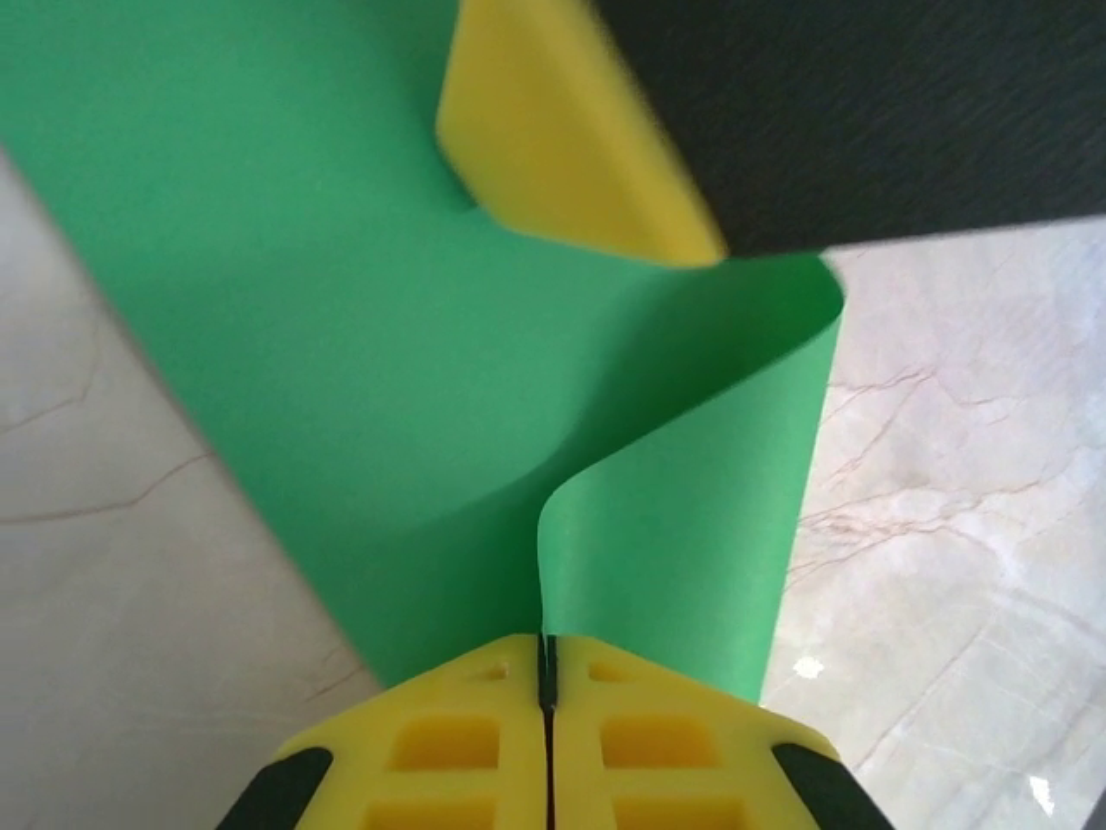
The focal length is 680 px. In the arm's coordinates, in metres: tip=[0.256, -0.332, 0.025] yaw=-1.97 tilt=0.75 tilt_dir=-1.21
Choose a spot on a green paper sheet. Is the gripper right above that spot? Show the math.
Green paper sheet: pixel (462, 410)
Going straight down, the gripper lands at: (520, 659)
Error right in the picture ≈ -0.012 m
Error up in the picture ≈ 0.036 m
Picture right, in the arm's axes = (cos(yaw), sin(yaw)) = (cos(-1.97), sin(-1.97)) = (-0.389, -0.921)
Picture up, in the arm's axes = (-sin(yaw), cos(yaw)) = (0.921, -0.389)
Move = error right · picture right + error up · picture up = -0.012 · (-0.389, -0.921) + 0.036 · (0.921, -0.389) = (0.038, -0.003) m
New position = tip + move = (0.256, -0.332) + (0.038, -0.003) = (0.294, -0.335) m
Length of the move = √(0.038² + (-0.003)²) = 0.038 m
Lined up (within 0.02 m)? 0.038 ≥ 0.02, so no
